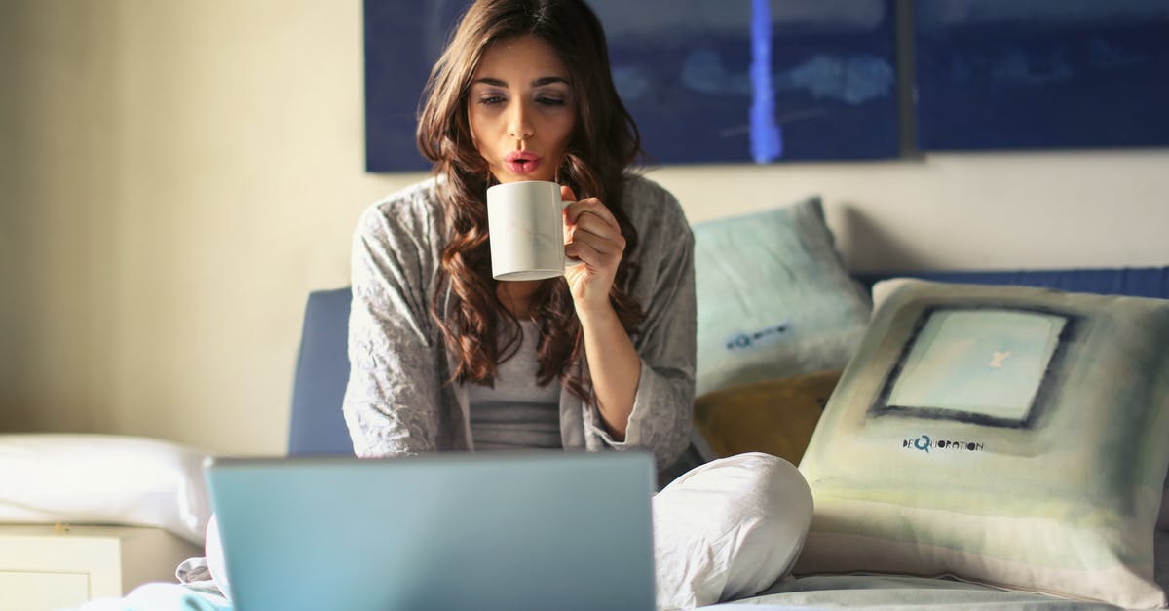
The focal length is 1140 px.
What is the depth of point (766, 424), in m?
1.871
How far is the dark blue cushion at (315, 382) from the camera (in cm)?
217.6
